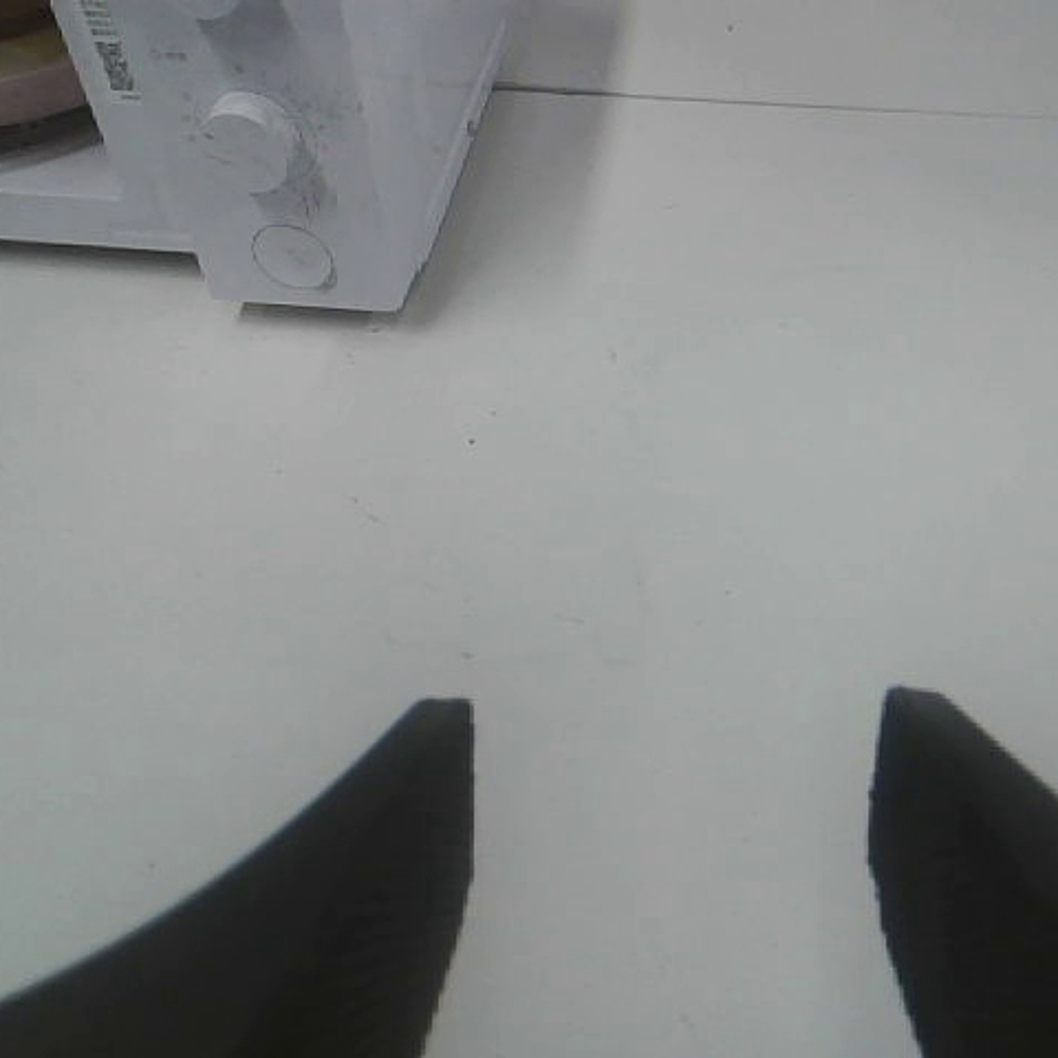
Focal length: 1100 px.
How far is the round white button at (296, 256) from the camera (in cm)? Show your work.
Real size ~ 3.6 cm
Edges: (254, 256), (331, 256)
Size in the image = 331 - 254 = 77 px
Depth = focal length * real size / size in the image = 1100 * 3.6 / 77 = 51.4 cm
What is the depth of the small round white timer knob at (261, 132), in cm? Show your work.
Real size ~ 3.7 cm
Edges: (221, 173), (283, 110)
Size in the image = sqrt((283 - 221)**2 + (173 - 110)**2) = 88 px
Depth = focal length * real size / size in the image = 1100 * 3.7 / 88 = 46.2 cm
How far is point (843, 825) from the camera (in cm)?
38.3
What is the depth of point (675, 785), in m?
0.390
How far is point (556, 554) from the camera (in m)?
0.457
